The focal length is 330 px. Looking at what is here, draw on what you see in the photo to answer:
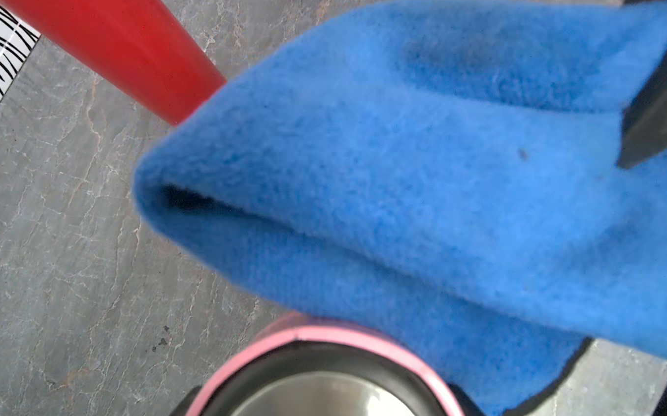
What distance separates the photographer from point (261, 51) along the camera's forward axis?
346 millimetres

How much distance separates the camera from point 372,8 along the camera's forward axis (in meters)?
0.107

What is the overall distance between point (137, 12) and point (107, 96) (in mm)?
224

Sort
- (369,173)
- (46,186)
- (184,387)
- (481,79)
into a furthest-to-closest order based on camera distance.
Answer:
(46,186) > (184,387) > (481,79) > (369,173)

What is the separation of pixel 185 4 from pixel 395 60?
0.376 meters

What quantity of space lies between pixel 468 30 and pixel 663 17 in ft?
0.142

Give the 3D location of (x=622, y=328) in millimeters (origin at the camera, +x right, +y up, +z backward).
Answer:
(61, -24, -71)

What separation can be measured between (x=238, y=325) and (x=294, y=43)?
0.259 m

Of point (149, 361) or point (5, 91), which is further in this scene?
point (5, 91)

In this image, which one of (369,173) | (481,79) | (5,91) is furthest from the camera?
(5,91)

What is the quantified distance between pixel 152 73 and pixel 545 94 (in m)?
0.235

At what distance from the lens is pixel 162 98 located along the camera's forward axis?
9.84 inches

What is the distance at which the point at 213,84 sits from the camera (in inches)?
11.05

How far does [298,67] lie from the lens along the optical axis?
9.0 centimetres

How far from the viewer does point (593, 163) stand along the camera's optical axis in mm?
89

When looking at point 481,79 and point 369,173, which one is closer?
point 369,173

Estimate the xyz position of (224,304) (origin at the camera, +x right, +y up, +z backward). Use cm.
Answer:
(-10.2, -8.4, -30.2)

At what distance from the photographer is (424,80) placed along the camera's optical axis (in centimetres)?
10.1

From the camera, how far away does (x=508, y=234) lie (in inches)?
2.94

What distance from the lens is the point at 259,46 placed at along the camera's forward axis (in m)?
0.347

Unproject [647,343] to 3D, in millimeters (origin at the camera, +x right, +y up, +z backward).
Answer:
(68, -27, -73)

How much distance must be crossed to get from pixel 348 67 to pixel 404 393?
78mm
